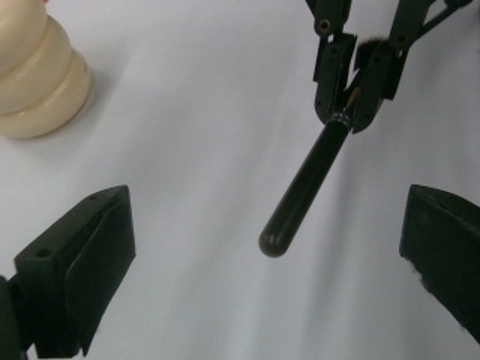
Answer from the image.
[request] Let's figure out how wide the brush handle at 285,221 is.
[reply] 0.4 inches
